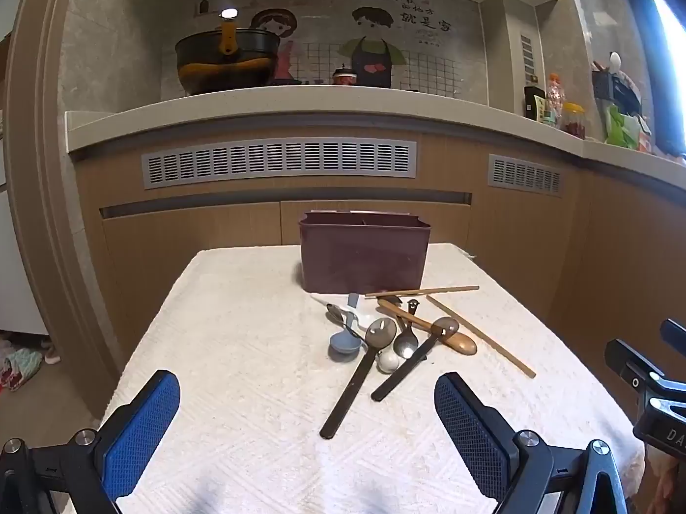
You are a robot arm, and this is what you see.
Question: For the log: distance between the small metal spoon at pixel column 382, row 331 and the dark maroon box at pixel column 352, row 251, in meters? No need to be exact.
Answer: 0.13 m

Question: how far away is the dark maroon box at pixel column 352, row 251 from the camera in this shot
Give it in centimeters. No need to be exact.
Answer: 41 cm

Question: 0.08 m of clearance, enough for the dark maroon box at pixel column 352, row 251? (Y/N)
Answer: N

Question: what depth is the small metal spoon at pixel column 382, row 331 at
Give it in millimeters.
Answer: 319 mm

